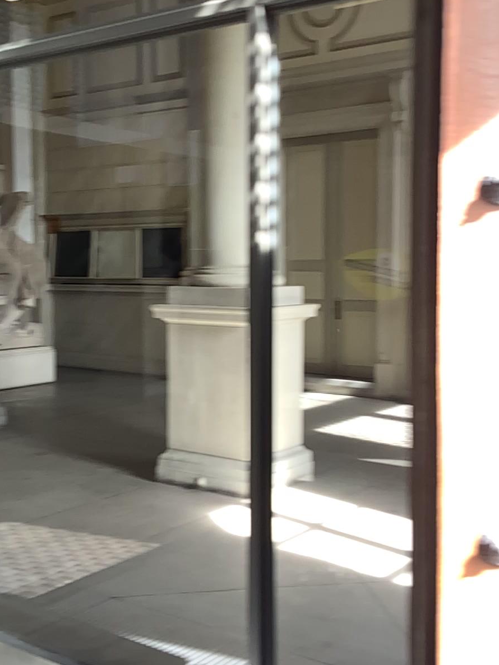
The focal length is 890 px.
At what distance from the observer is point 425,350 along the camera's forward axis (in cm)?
133

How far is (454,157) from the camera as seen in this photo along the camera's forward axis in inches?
50.3

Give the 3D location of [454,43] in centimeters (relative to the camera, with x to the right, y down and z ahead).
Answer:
(29, -41, 126)

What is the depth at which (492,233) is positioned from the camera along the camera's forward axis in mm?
1277

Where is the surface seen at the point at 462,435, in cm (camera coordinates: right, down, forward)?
(31, 15, 131)

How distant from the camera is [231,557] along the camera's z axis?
16.0ft

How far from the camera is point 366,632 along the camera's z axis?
399 cm

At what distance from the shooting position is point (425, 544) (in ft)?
4.42

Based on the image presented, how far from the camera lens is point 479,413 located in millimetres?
1299

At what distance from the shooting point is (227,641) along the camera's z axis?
12.6 feet

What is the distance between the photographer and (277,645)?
3.79 meters
